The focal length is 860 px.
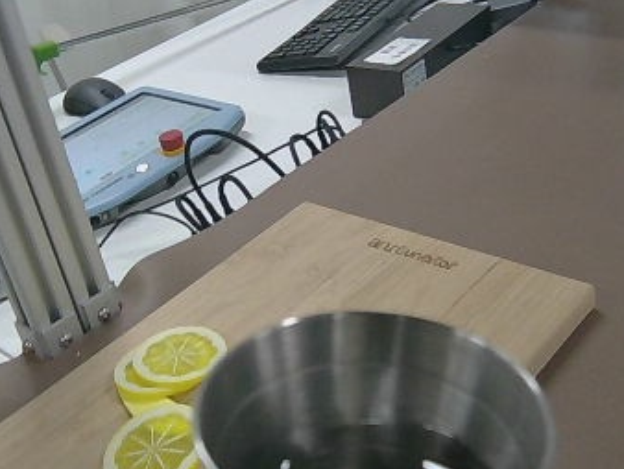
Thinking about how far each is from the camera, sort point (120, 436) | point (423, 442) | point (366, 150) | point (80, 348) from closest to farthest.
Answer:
point (423, 442), point (120, 436), point (80, 348), point (366, 150)

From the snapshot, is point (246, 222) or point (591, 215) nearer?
point (591, 215)

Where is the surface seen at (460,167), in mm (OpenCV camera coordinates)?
(122, -56, 711)

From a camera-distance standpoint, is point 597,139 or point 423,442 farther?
point 597,139

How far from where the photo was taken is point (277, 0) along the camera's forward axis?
1555 millimetres

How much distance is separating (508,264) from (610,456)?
0.513 feet

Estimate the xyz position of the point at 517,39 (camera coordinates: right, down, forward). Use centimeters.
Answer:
(22.1, -20.9, 92.6)

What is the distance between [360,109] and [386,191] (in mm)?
380

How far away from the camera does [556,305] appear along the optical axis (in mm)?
516

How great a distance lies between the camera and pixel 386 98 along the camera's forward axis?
1.031 meters

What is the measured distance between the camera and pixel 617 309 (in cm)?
52.8

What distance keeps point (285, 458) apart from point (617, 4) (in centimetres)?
92.4

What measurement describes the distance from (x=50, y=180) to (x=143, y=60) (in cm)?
90.9

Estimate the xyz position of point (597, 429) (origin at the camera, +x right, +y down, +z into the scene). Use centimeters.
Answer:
(14.8, 10.1, 45.1)

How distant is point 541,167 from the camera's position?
0.688 meters

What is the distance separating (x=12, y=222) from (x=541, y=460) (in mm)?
455

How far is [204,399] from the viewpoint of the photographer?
0.147 metres

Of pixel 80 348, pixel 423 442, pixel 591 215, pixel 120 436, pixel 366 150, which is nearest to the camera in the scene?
pixel 423 442

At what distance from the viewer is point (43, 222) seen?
54.8cm

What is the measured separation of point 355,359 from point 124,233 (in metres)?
0.752

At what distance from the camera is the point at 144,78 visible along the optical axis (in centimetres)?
133.3

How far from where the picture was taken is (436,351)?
0.167 metres

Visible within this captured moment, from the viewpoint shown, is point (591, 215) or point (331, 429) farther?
point (591, 215)
